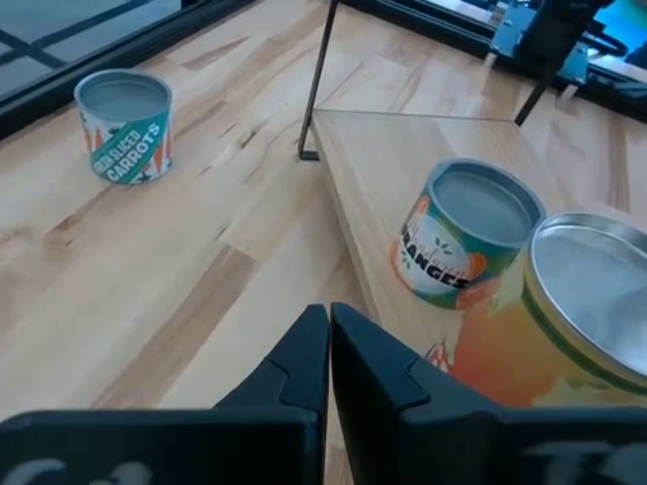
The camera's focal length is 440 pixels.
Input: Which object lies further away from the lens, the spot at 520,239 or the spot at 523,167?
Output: The spot at 523,167
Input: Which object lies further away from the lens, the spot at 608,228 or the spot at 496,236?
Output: The spot at 496,236
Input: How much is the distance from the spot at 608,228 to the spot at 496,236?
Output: Around 5.5 cm
